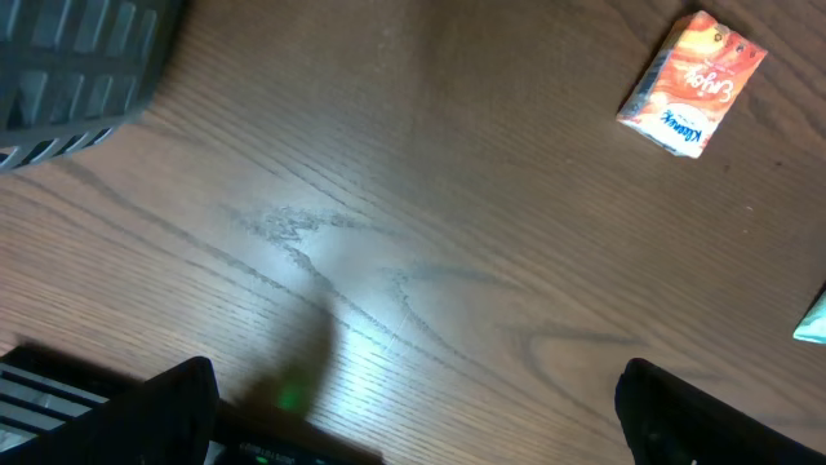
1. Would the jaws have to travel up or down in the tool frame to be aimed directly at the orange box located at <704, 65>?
up
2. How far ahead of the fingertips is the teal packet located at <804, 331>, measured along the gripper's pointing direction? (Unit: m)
about 0.200 m
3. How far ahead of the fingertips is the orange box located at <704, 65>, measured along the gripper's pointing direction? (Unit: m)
about 0.202 m
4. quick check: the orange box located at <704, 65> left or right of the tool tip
right
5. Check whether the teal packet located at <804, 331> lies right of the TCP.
yes
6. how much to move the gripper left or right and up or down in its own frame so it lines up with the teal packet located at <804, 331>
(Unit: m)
right 0.318 m / down 0.149 m
